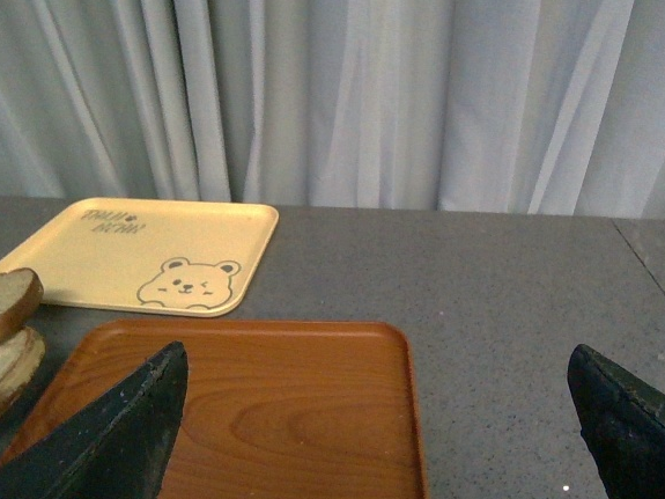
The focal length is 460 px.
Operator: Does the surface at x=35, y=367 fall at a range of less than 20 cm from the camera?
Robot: No
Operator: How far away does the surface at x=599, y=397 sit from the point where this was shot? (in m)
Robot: Around 0.087 m
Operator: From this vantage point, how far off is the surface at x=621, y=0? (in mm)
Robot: Around 462 mm
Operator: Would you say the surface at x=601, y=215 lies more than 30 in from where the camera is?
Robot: No
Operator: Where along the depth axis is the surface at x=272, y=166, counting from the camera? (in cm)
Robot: Around 66.4 cm
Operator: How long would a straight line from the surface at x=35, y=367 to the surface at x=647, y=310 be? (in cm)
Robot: Around 57.8 cm
